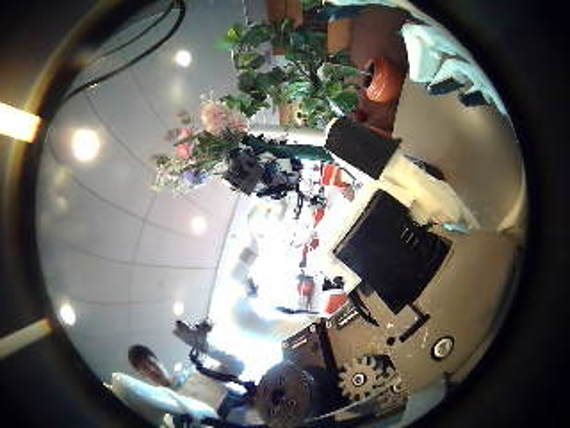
Point [276, 164] is how far from the camera? Tell me briefly. I'd say 0.30 m.
Tell which is farther away: point [191, 257] or point [239, 141]. Tell me briefly. Point [191, 257] is farther.
depth from camera for point [193, 250]
Tell me briefly. Its depth is about 1.91 m.
How far away from the viewer does point [280, 152] sit? Tell me briefly. I'd estimate 0.30 m.
How far does the camera sit from point [196, 264]? Tell me briefly. About 2.00 m.
Looking at this photo, what's the depth of point [195, 227]? Tell me briefly. About 1.93 m from the camera.
Distance from point [239, 141] to point [196, 264]? Tell me briefly. Straight line: 2.44 m.
